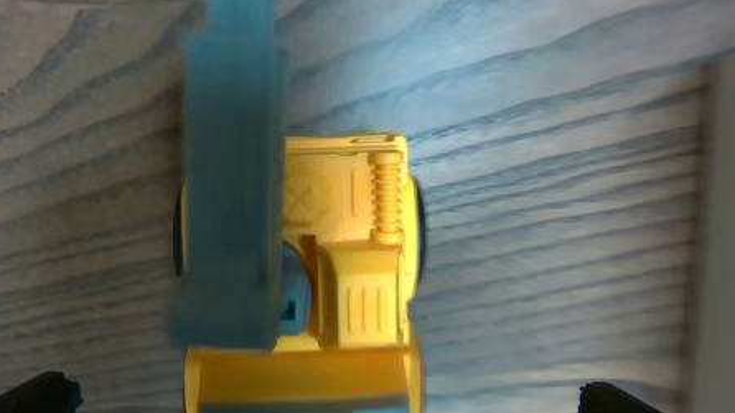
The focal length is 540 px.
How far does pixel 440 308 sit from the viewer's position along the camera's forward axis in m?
0.169

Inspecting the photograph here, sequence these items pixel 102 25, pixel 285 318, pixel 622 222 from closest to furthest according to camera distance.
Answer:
pixel 285 318 → pixel 102 25 → pixel 622 222

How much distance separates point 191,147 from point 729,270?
0.155 metres

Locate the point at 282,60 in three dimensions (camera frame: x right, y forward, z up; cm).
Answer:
(-1.3, 7.9, 2.2)

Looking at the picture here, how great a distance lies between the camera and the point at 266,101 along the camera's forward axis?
7.7cm

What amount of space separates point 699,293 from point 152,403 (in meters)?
0.174

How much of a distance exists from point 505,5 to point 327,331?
0.110 metres

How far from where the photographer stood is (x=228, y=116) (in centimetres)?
7.7

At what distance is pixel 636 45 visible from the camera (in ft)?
0.535

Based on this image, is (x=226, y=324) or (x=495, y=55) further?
(x=495, y=55)

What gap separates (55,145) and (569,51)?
0.152 metres

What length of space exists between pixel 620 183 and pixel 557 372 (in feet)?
0.208

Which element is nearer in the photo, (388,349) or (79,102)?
(388,349)

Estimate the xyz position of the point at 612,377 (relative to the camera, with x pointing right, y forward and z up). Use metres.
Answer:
(0.080, 0.180, -0.056)

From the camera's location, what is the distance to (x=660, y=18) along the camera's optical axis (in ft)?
0.533

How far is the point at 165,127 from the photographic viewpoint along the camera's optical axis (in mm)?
151

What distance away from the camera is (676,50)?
16.5cm

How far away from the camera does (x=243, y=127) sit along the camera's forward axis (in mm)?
77

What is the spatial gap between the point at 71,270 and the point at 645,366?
18.4 centimetres

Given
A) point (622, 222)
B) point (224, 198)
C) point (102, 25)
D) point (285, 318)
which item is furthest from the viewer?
point (622, 222)

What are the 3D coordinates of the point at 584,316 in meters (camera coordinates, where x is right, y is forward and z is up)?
(0.069, 0.175, -0.035)

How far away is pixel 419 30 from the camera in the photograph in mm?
155

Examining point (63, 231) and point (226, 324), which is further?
point (63, 231)
